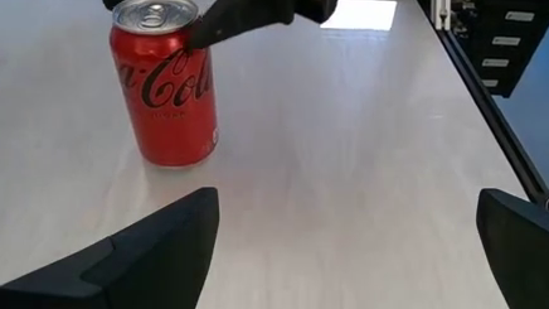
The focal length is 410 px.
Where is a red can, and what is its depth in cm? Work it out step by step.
Position in the image: (165, 72)
Edge pixels: (124, 91), (210, 67)
Apparent size = √((210 - 124)² + (91 - 67)²) = 89 px
Physical size ≈ 5.9 cm
Distance = focal length · physical size / apparent size = 410 · 5.9 / 89 = 27.2 cm
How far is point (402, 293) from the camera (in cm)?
27.3
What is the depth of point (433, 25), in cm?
55.4
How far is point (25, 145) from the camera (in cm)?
33.8
